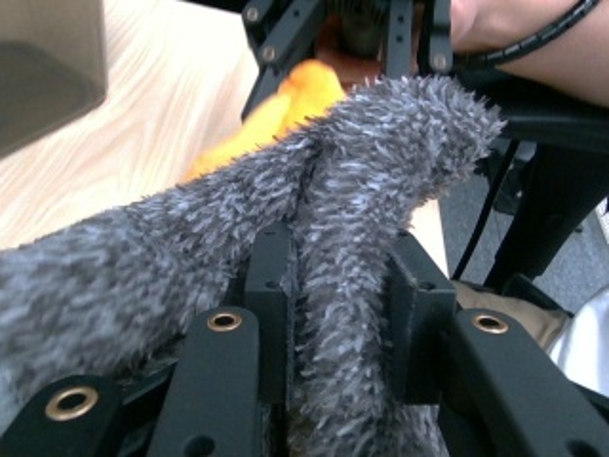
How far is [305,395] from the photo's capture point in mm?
84

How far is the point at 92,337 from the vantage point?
0.255 feet

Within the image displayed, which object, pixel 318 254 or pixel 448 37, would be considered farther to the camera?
pixel 448 37

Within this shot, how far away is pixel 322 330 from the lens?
8.6cm

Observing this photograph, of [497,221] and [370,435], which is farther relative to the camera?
[497,221]

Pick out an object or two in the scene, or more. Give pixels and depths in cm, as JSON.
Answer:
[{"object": "orange toy", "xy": [292, 105], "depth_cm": 17.2}, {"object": "cloth", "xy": [177, 237], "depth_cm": 9.2}]

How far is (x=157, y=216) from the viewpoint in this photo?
0.09 m

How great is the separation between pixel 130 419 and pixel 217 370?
17mm

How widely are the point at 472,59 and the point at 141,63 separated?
275mm

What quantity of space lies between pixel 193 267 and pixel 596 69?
0.35m

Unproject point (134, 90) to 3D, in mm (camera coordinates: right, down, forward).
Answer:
(-140, -113, 335)

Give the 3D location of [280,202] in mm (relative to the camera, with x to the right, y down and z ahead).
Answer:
(-6, -7, 110)

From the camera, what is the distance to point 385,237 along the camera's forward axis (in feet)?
0.32

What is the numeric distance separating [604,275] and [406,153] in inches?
56.29

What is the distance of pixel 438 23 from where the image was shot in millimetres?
178

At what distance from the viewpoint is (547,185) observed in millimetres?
433

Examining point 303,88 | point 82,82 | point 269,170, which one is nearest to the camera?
point 269,170

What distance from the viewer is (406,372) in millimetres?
82
